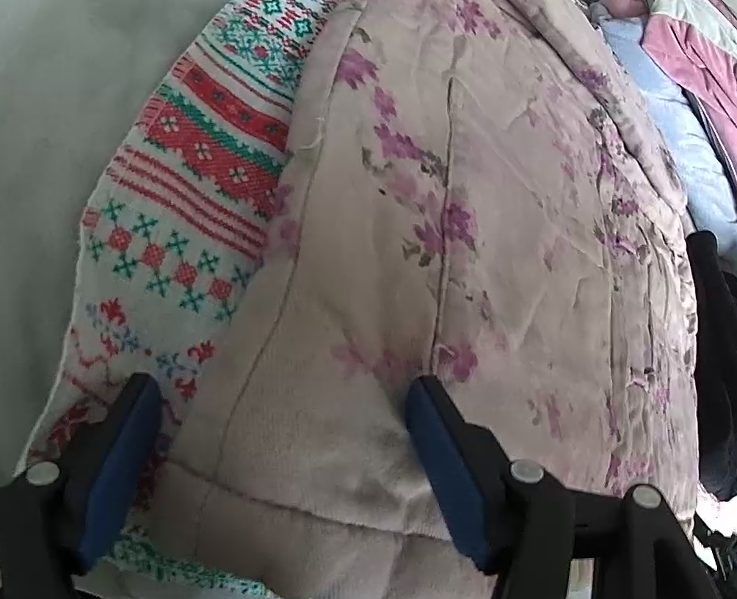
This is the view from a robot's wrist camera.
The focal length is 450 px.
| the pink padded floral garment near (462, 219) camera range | 7 inches |
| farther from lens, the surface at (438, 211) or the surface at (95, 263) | The surface at (438, 211) |
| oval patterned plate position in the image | Not visible |
